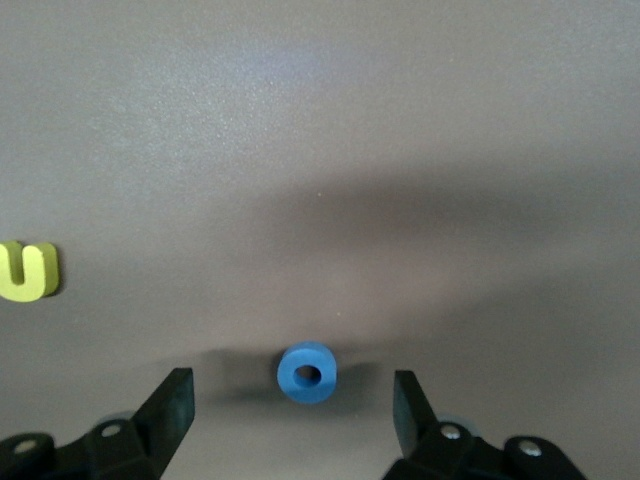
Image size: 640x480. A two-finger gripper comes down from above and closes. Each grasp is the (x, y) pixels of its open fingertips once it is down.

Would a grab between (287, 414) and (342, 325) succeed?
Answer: Yes

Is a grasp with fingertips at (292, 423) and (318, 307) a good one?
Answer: Yes

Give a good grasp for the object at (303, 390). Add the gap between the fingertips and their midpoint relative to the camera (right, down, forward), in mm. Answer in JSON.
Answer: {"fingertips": [[255, 358], [363, 377]], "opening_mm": 46, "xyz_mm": [-6, 54, 164]}

